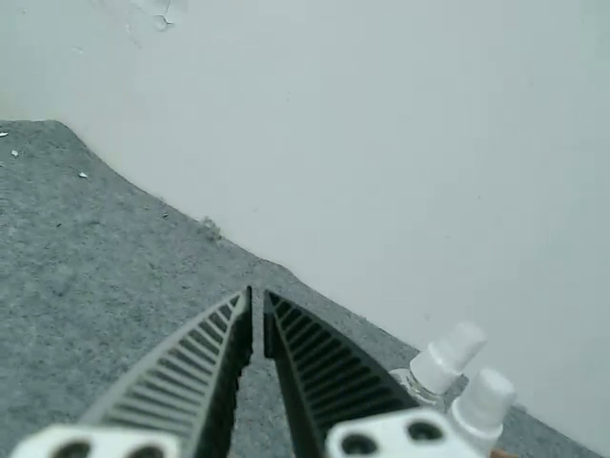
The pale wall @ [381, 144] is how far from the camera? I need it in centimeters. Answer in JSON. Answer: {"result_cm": 43.9}
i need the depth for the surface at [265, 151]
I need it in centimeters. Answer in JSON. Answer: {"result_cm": 47.2}
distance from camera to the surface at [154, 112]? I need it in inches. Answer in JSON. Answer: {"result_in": 19.2}
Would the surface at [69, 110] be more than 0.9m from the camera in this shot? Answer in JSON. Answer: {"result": false}
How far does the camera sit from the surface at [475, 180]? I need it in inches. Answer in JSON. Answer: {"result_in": 16.8}
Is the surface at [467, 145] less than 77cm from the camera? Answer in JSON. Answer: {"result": true}
